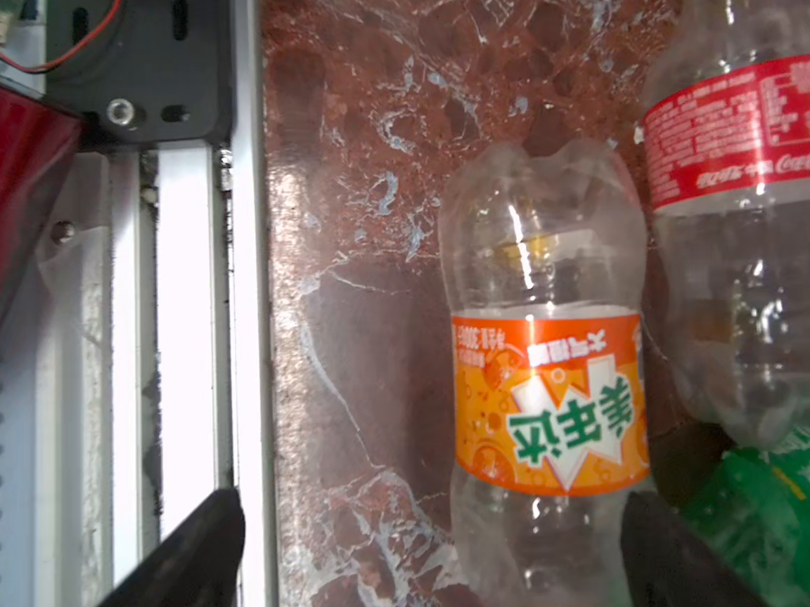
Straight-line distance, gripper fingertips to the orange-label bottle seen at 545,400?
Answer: I'd put it at 44 mm.
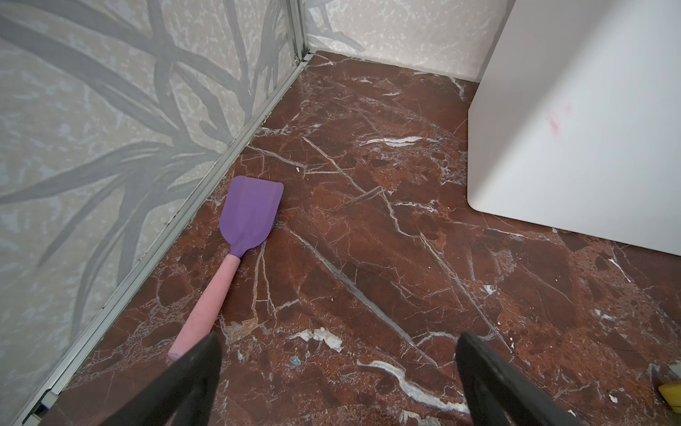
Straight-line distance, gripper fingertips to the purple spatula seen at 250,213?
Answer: I'd put it at 237 mm.
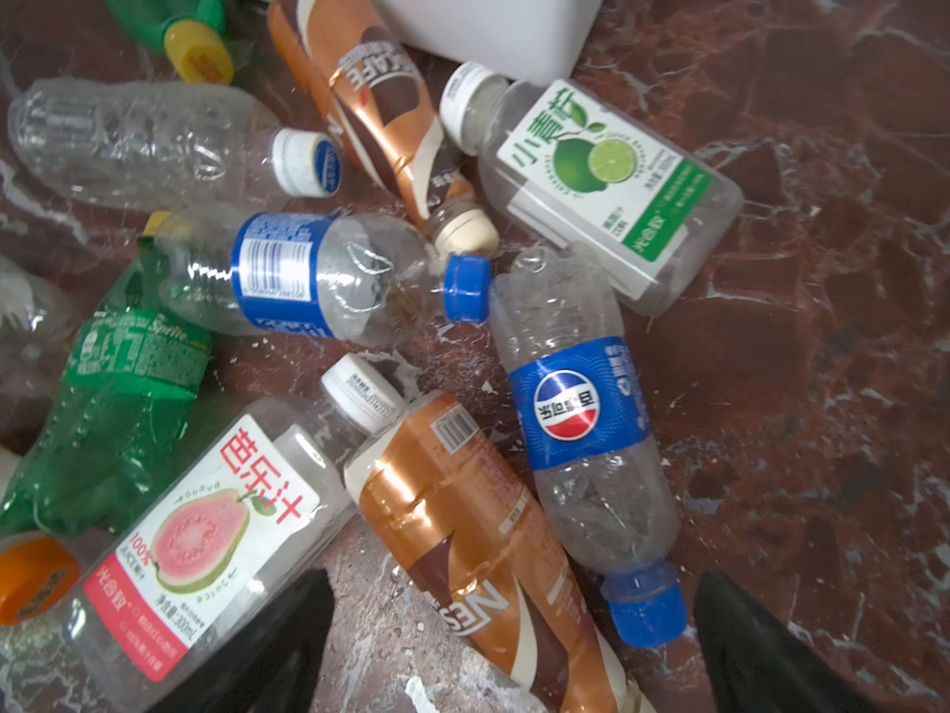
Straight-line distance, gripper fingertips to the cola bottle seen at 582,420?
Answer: I'd put it at 76 mm.
